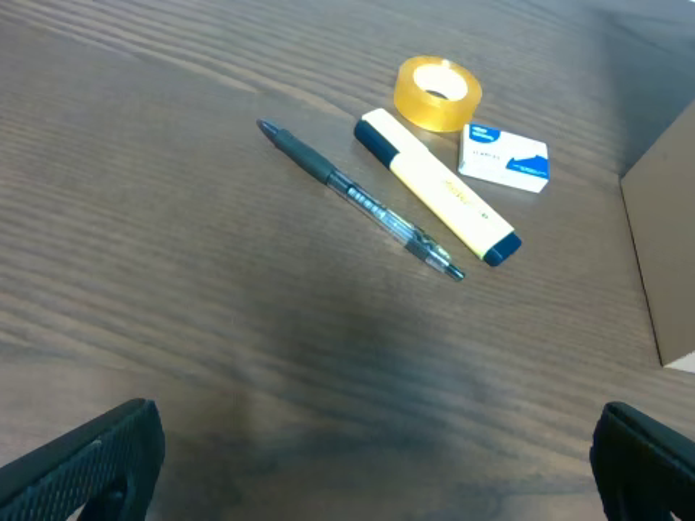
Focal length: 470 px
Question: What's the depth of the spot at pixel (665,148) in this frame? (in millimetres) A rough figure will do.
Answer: approximately 261 millimeters

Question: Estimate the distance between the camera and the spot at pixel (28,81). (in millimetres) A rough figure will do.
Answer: approximately 266 millimeters

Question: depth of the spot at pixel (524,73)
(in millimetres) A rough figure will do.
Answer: approximately 355 millimeters

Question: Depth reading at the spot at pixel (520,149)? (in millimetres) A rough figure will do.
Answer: approximately 279 millimeters

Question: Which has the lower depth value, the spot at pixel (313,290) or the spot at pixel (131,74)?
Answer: the spot at pixel (313,290)

